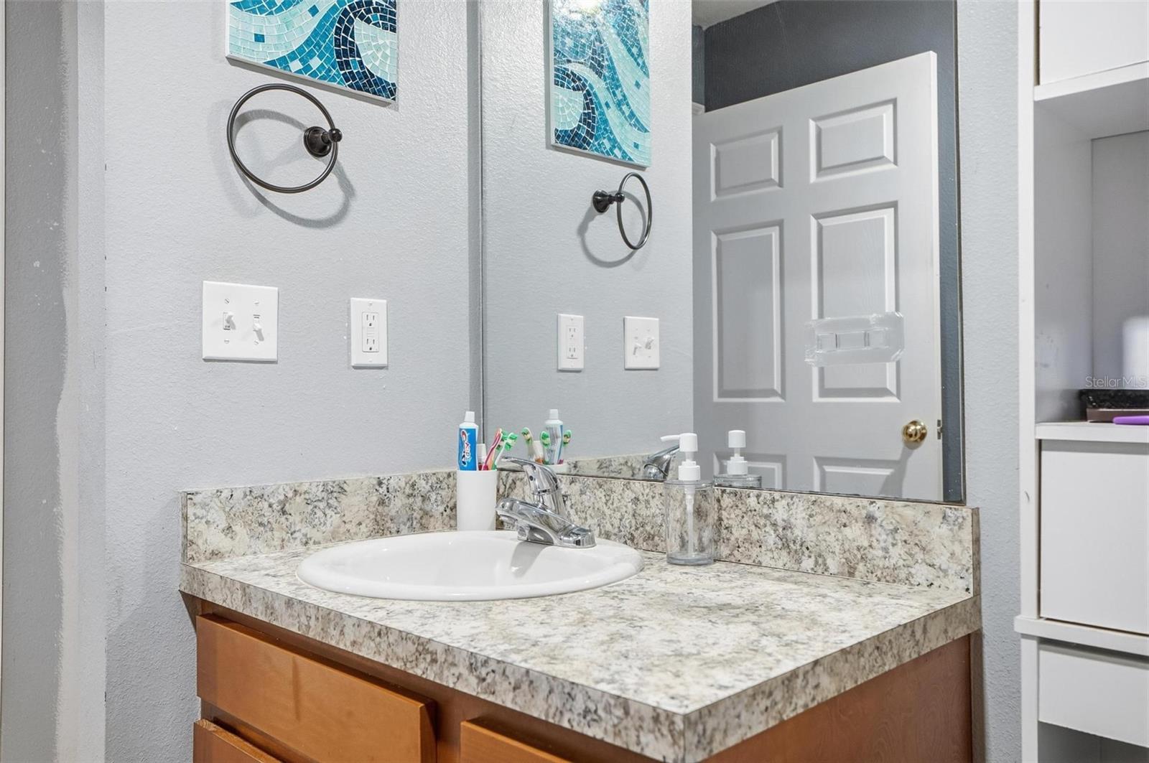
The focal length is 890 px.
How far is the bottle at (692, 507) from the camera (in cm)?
125.4
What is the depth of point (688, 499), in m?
1.220
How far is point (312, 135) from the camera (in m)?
1.333
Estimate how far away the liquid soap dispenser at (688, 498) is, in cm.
125.4
